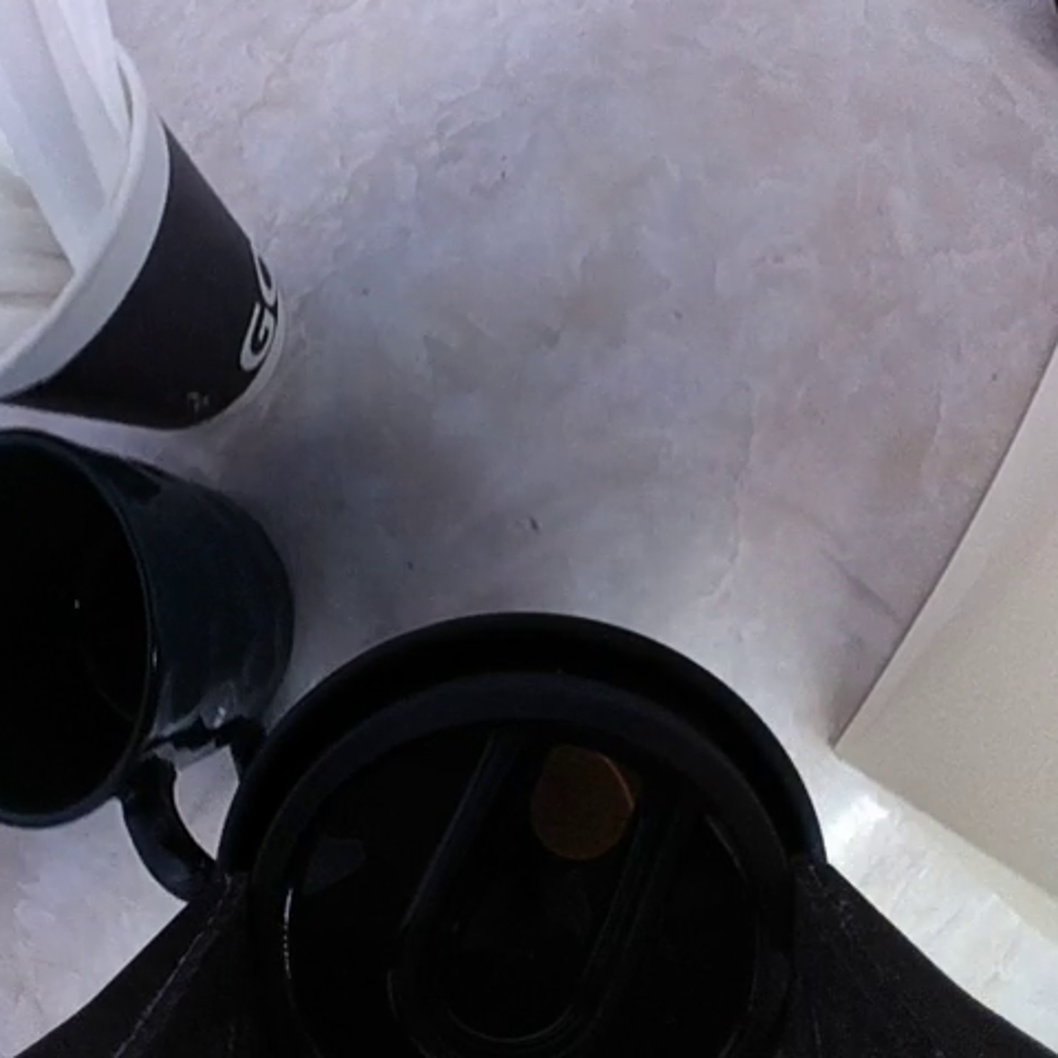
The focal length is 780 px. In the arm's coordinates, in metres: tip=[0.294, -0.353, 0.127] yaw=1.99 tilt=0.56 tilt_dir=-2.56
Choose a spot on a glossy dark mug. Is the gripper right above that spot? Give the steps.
Glossy dark mug: at (69, 629)
Where the gripper would land: (518, 916)
Gap right in the image ≈ -0.147 m
Gap up in the image ≈ 0.035 m
Image right, in the arm's axes = (cos(yaw), sin(yaw)) = (cos(1.99), sin(1.99)) = (-0.407, 0.913)
Image up, in the arm's axes = (-sin(yaw), cos(yaw)) = (-0.913, -0.407)
Move = gap right * image right + gap up * image up = -0.147 * (-0.407, 0.913) + 0.035 * (-0.913, -0.407) = (0.028, -0.148) m
Target = tip + move = (0.294, -0.353) + (0.028, -0.148) = (0.322, -0.501) m
Length of the move = sqrt(0.028^2 + (-0.148)^2) = 0.151 m
Lined up (within 0.02 m)? 0.151 >= 0.02, so no
